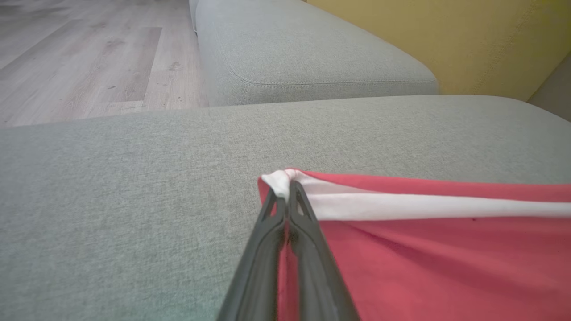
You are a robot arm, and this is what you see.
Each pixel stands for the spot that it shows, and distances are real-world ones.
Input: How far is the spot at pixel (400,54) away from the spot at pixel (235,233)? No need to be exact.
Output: 27 inches
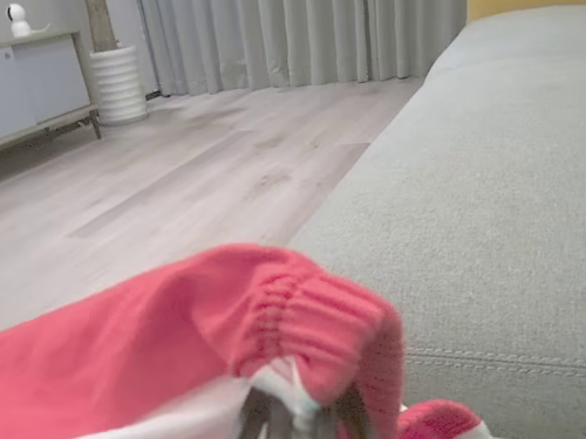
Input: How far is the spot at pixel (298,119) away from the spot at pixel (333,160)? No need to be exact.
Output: 32 inches
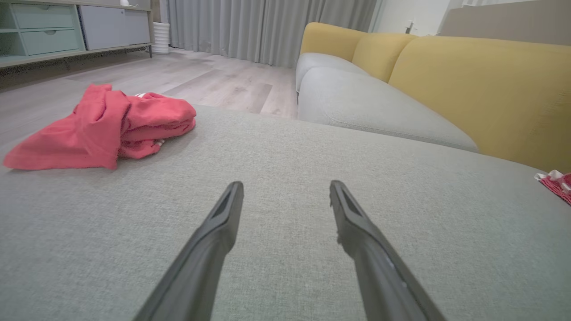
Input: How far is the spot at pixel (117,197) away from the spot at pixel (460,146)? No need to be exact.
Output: 34 inches
